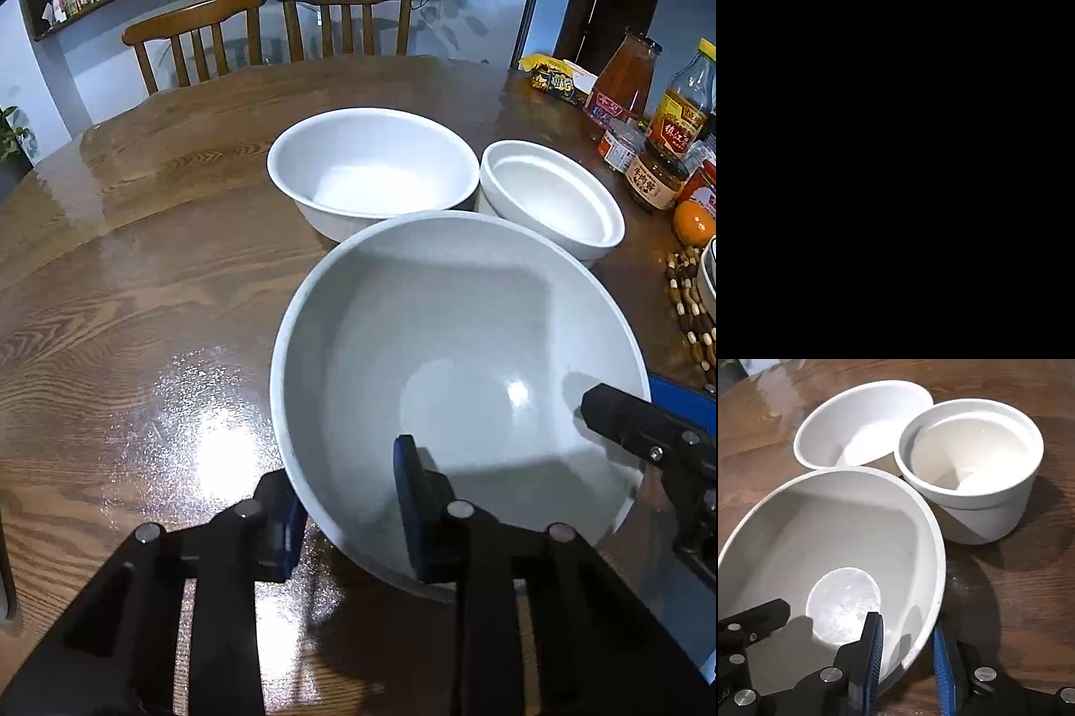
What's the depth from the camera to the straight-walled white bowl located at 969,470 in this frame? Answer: Maybe 7.4 inches.
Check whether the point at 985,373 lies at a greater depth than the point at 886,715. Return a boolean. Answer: true
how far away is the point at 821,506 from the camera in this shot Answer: Approximately 7.0 inches.
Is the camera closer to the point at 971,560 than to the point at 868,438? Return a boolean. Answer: true
